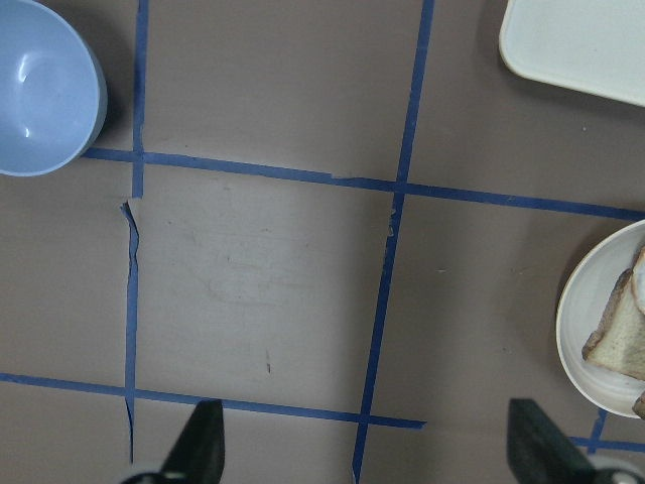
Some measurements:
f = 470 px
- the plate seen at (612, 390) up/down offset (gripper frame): 12.0 centimeters down
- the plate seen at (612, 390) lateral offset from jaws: 26.8 centimeters to the right
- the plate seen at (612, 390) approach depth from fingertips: 28.8 centimeters
